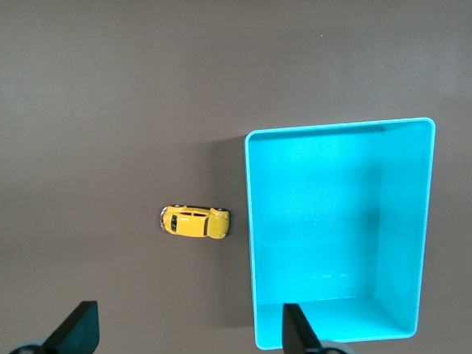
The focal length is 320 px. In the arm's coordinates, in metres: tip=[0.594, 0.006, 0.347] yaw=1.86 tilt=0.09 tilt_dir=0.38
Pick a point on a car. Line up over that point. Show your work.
Car: pixel (189, 221)
Going straight down, the gripper lands at: (203, 188)
Gap right in the image: about -0.020 m
Gap up in the image: about -0.044 m
Image right, in the arm's axes = (cos(yaw), sin(yaw)) = (cos(1.86), sin(1.86)) = (-0.285, 0.958)
Image up, in the arm's axes = (-sin(yaw), cos(yaw)) = (-0.958, -0.285)
Move = gap right * image right + gap up * image up = -0.020 * (-0.285, 0.958) + (-0.044) * (-0.958, -0.285) = (0.048, -0.007) m
New position = tip + move = (0.594, 0.006) + (0.048, -0.007) = (0.642, -0.001) m
Length of the move = sqrt(0.048^2 + (-0.007)^2) = 0.049 m
Already lined up (within 0.02 m)? 0.049 >= 0.02, so no
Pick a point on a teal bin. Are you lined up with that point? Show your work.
Teal bin: pixel (339, 191)
Going straight down, the gripper lands at: (203, 188)
Gap right in the image: about 0.222 m
Gap up in the image: about -0.008 m
Image right, in the arm's axes = (cos(yaw), sin(yaw)) = (cos(1.86), sin(1.86)) = (-0.285, 0.958)
Image up, in the arm's axes = (-sin(yaw), cos(yaw)) = (-0.958, -0.285)
Move = gap right * image right + gap up * image up = 0.222 * (-0.285, 0.958) + (-0.008) * (-0.958, -0.285) = (-0.056, 0.215) m
New position = tip + move = (0.594, 0.006) + (-0.056, 0.215) = (0.538, 0.221) m
Length of the move = sqrt((-0.056)^2 + 0.215^2) = 0.222 m
Lined up (within 0.02 m)? 0.222 >= 0.02, so no
